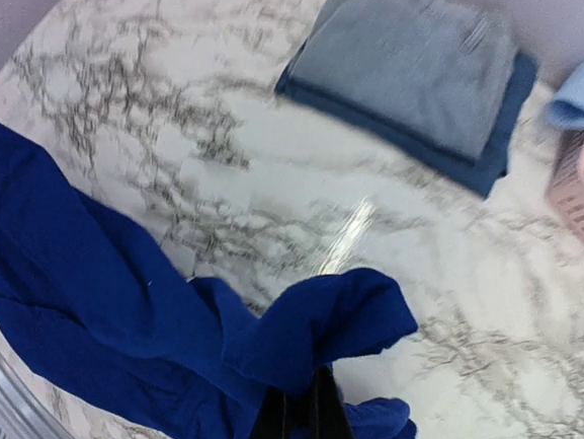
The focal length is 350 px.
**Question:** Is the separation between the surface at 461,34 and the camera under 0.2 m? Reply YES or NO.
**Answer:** NO.

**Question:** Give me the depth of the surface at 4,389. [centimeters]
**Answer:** Its depth is about 31.5 cm.

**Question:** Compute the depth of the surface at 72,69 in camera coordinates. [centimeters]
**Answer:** Somewhere near 42.5 cm.

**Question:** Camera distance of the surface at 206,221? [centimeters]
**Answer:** 35.3 cm.

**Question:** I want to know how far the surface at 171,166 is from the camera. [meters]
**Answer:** Around 0.371 m.

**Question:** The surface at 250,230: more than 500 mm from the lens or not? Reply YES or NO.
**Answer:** NO.

